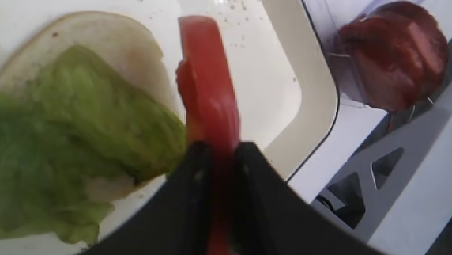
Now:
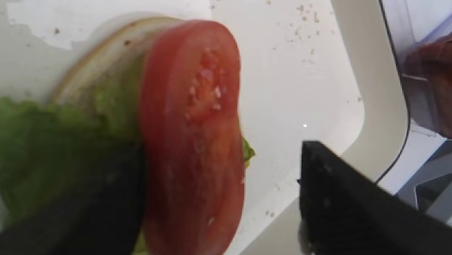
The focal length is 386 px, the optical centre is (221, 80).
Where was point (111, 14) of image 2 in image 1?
[42, 10]
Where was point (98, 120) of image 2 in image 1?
[33, 105]
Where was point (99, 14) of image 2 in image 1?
[31, 11]
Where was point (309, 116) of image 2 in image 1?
[246, 96]
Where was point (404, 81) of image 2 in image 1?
[331, 59]
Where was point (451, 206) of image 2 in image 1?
[403, 178]
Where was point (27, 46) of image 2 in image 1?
out of view
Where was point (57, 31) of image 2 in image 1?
out of view
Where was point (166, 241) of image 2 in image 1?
on the gripper
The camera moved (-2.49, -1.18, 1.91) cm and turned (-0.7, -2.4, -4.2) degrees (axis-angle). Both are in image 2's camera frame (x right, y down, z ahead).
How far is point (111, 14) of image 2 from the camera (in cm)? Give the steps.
Same point in image 1: (42, 10)
Lens distortion: small
Corrected for the turn = (42, 10) rotated by (0.7, 2.4, 4.2) degrees = (67, -6)
Shift in x = 67 − 111 = -44 px
Pixels from centre = 67 − 221 = -154 px
Depth = (focal length × move right − pixels from centre × move ahead) ÷ shift = (386 × (-2.49) − (-154) × 1.91) ÷ (-44) = (-961.14 − (-294.14)) ÷ (-44) = -667 ÷ (-44) = 15.2 cm
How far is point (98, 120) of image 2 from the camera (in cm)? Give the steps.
Same point in image 1: (33, 105)
Lens distortion: small
Corrected for the turn = (33, 105) rotated by (0.7, 2.4, 4.2) degrees = (52, 87)
Shift in x = 52 − 98 = -46 px
Pixels from centre = 52 − 221 = -169 px
Depth = (focal length × move right − pixels from centre × move ahead) ÷ shift = (386 × (-2.49) − (-169) × 1.91) ÷ (-46) = (-961.14 − (-322.79)) ÷ (-46) = -638.35 ÷ (-46) = 13.9 cm
